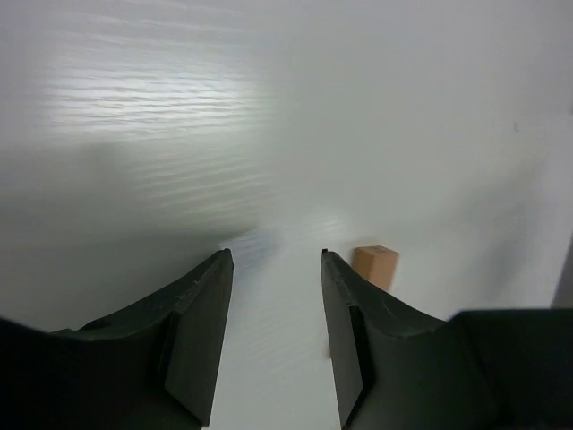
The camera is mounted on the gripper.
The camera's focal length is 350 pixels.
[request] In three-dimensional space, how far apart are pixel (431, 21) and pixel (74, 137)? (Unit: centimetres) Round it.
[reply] 19 cm or so.
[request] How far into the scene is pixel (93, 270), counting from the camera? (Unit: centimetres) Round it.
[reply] Roughly 12 cm from the viewpoint.
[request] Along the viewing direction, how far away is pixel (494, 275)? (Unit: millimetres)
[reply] Its depth is about 370 mm.
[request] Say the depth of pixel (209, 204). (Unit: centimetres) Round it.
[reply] About 14 cm.
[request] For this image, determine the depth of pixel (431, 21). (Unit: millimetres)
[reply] Somewhere near 190 mm.
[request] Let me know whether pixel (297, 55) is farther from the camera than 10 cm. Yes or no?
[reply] yes
